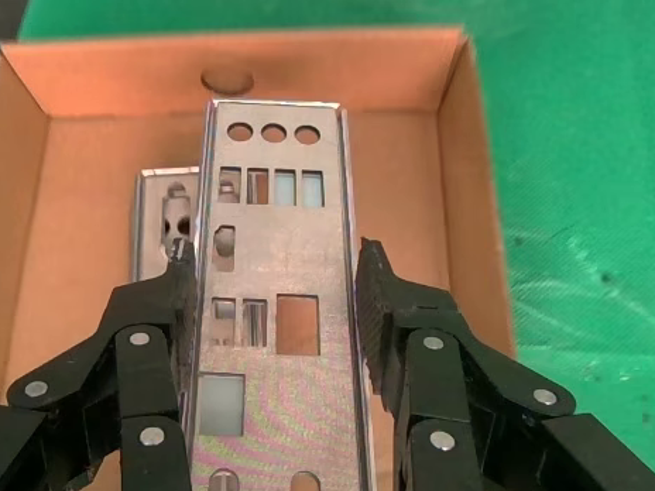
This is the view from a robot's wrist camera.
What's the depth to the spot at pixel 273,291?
167 mm

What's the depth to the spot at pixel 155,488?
84 mm

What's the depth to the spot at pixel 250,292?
166 mm

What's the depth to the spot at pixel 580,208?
268 mm

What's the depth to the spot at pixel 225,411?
147 mm

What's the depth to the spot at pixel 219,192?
184 mm

